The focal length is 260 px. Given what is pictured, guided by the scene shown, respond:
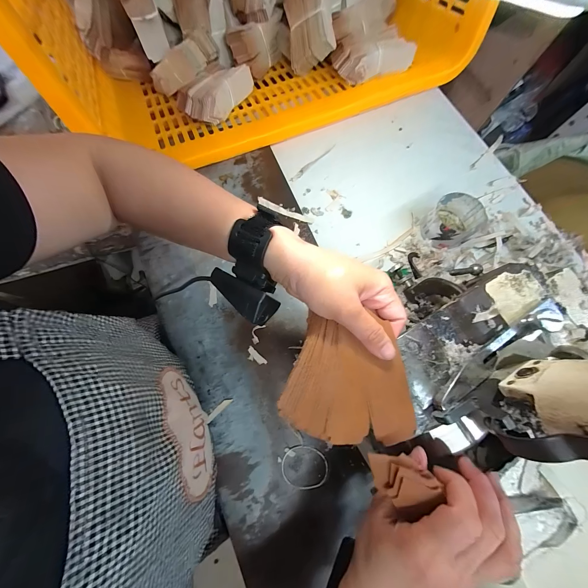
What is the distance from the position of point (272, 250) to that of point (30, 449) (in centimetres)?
19.4

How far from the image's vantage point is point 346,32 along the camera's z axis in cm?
44.0

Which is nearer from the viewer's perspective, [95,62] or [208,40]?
[208,40]

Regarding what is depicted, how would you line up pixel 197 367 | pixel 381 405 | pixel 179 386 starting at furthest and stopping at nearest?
pixel 197 367 > pixel 179 386 > pixel 381 405

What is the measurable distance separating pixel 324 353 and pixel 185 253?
11.16 inches

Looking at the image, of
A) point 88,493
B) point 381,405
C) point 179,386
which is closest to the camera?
point 88,493

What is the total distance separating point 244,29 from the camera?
43.2 cm

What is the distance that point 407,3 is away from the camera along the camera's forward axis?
0.491 meters

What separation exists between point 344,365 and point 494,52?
149.8cm

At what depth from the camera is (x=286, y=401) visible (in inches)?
8.21

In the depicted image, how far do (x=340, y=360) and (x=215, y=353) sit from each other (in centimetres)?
21.3

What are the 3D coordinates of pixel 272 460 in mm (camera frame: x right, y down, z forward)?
(-27, 211, 328)

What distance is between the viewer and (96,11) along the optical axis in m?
0.378

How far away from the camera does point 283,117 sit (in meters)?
0.423

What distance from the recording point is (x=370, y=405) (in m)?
0.210

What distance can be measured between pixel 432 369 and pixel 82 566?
266mm

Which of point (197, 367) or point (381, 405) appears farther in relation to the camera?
point (197, 367)

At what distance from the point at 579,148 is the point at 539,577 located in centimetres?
82.0

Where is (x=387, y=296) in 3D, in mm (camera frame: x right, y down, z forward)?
(78, 2, 216)

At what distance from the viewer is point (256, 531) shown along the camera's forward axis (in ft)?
1.003

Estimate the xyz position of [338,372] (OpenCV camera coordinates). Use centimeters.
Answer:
(3.5, 6.3, 20.5)

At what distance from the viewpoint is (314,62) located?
0.440m

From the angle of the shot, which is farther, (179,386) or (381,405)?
(179,386)
